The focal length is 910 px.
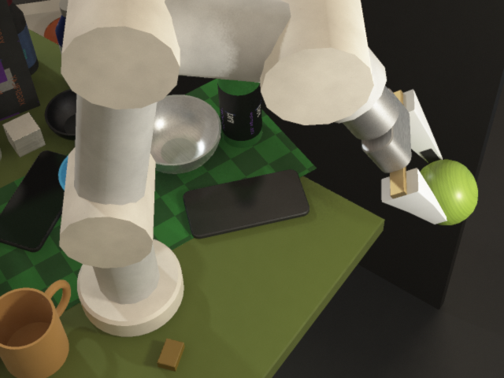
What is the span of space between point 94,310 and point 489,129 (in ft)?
2.344

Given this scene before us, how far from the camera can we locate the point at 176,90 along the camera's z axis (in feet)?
6.330

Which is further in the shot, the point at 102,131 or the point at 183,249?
the point at 183,249

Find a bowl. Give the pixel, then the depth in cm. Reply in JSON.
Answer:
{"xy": [183, 134], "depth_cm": 128.4}

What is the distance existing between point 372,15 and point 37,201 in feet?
1.930

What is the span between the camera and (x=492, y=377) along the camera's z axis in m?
1.804

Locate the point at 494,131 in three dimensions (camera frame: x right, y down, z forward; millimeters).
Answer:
(581, -138, 2183)

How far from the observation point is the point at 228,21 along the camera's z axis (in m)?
0.766

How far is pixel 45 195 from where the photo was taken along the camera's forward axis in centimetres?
122.3

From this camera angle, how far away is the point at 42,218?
1200 mm

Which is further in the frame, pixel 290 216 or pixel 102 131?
pixel 290 216

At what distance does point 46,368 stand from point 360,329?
0.944 metres

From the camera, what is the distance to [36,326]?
3.639ft

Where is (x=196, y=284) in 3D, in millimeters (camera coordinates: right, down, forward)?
(-69, 120, 1143)

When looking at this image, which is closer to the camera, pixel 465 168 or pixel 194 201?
pixel 465 168

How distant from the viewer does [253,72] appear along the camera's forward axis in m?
0.790

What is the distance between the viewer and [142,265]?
1042mm

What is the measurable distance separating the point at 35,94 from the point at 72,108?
0.055 meters
